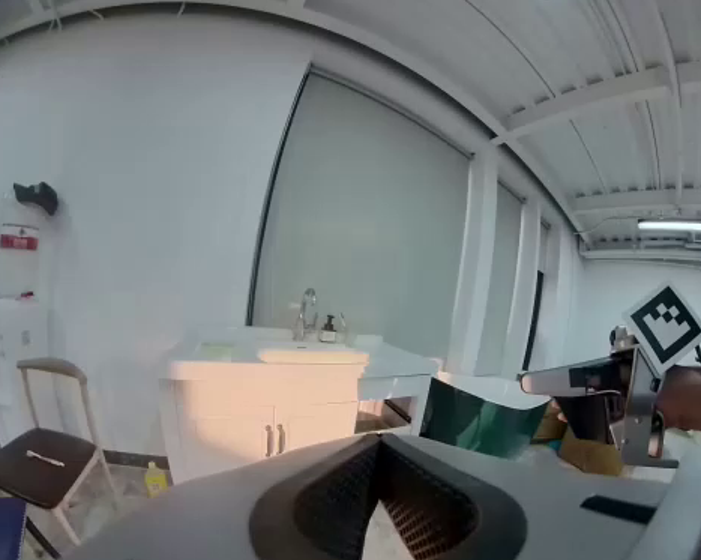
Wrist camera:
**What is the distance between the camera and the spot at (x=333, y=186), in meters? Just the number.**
1.377

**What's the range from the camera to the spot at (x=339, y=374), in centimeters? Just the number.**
68.3

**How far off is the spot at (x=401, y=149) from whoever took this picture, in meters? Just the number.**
1.598

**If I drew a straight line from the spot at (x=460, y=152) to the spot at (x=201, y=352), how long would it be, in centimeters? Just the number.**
238.6

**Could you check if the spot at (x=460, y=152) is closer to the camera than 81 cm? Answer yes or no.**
no

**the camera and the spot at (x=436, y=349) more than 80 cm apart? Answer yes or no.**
yes

